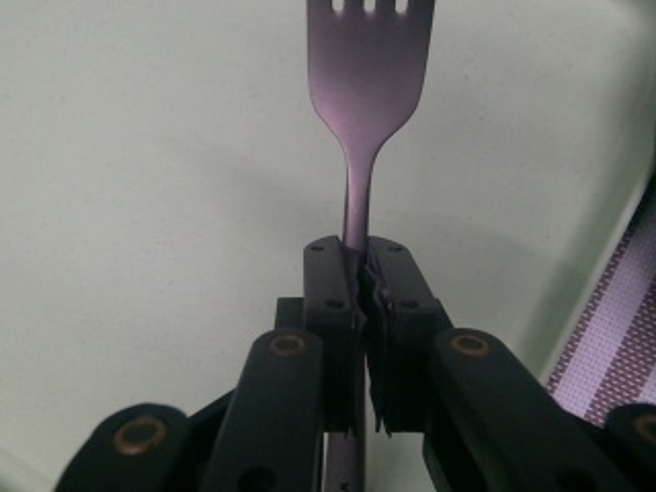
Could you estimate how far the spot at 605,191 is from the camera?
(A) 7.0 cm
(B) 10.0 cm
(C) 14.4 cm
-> (C)
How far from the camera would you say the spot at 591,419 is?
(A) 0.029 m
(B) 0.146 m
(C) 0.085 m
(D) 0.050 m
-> (B)
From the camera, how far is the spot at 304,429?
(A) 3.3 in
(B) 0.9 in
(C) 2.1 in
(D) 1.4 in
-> (C)
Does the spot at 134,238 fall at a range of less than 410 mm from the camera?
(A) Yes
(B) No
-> (A)
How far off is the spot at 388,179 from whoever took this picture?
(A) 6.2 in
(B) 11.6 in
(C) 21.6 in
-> (A)
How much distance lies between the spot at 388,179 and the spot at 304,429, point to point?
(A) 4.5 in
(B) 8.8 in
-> (A)
